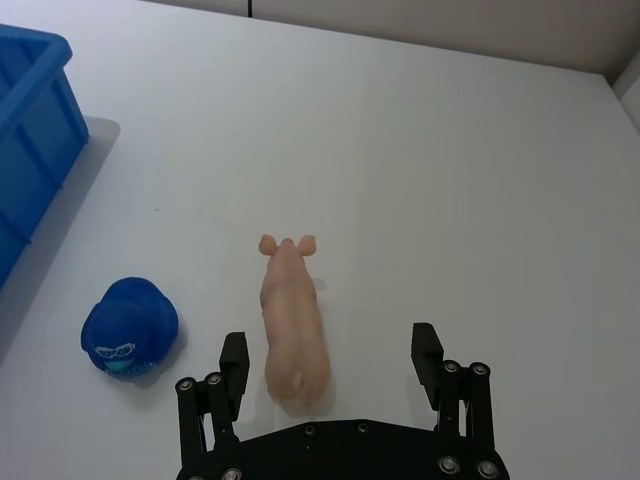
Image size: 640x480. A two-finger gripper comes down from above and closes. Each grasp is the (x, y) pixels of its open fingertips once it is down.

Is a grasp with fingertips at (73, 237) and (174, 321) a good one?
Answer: No

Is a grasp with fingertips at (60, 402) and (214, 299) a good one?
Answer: Yes

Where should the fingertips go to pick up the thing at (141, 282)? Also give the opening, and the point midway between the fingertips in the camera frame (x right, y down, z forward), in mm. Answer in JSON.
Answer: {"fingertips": [[67, 373], [190, 294]], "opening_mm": 69, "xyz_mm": [-98, 48, 208]}

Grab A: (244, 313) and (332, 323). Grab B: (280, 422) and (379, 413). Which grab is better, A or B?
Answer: A

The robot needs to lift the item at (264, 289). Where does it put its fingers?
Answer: [[241, 325], [333, 319]]

